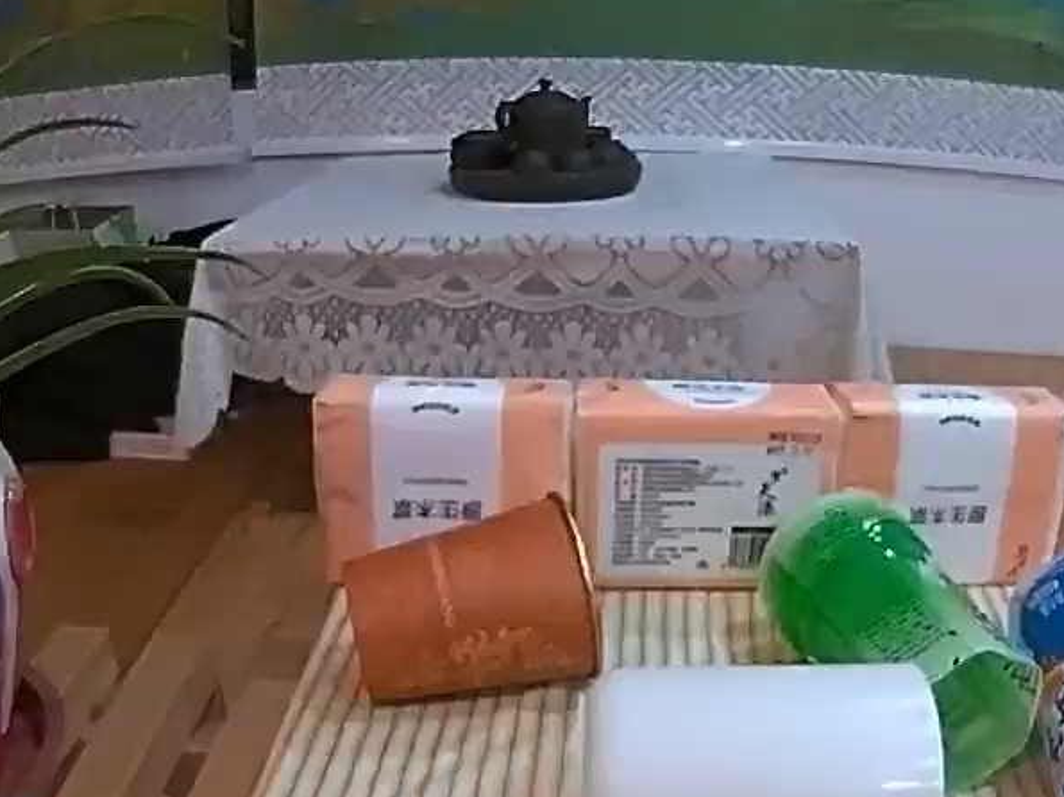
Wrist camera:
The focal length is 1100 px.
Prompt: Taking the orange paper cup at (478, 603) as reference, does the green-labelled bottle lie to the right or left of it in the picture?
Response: right

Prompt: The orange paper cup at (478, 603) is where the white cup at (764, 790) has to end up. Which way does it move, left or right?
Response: left

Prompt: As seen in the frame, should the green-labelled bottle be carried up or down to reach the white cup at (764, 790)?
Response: down

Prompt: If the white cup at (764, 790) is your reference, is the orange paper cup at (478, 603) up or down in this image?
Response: up

